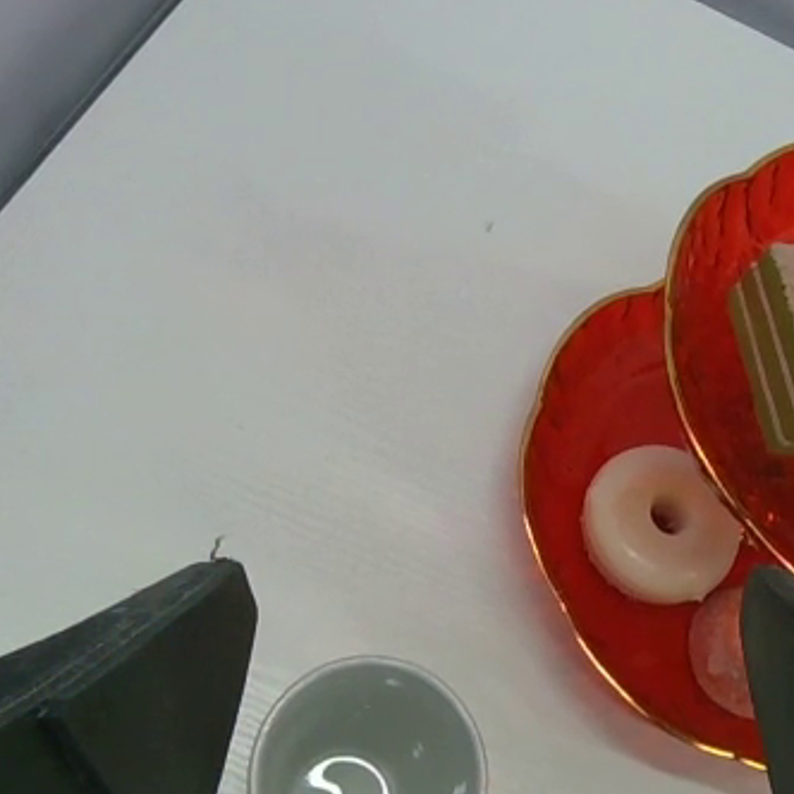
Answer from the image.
To reach the pale doughnut @ (661, 534), the hand has to go right.
The fingertips would draw even with the pale doughnut @ (661, 534) after a forward move of 0.146 metres.
